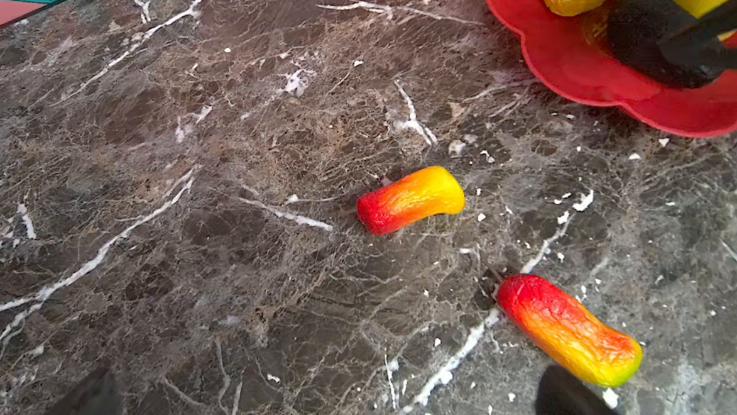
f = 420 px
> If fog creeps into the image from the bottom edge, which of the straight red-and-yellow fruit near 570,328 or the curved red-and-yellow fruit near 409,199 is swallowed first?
the straight red-and-yellow fruit
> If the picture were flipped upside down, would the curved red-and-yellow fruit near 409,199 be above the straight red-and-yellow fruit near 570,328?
no
